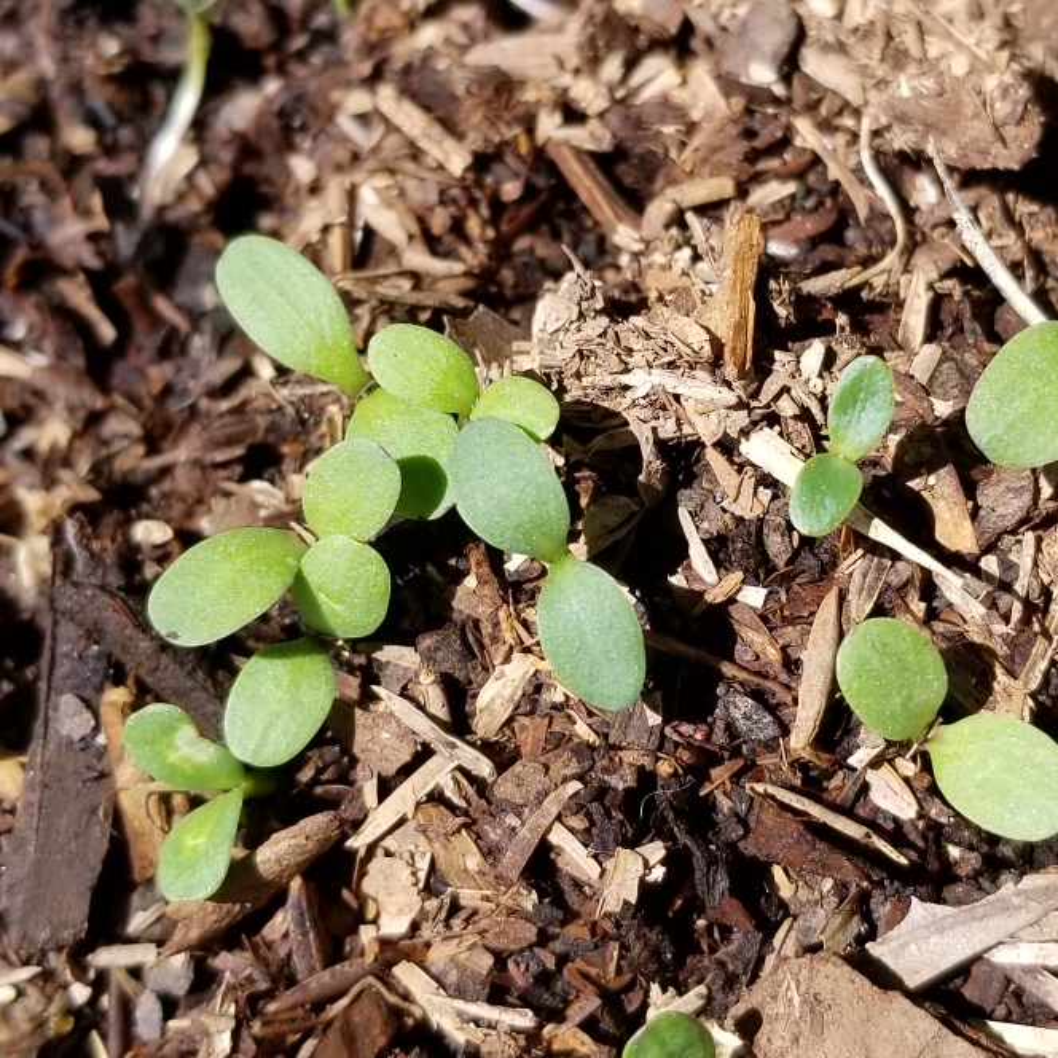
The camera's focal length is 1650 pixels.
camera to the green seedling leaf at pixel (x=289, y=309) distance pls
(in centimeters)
15.3 cm
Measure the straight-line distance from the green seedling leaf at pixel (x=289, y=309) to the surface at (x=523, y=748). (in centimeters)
4.6 cm
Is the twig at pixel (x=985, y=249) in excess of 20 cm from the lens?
No
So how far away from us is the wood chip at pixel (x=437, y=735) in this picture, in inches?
6.0 in
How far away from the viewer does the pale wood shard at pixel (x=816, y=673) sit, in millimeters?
146 mm
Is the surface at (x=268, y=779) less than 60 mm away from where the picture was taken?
No
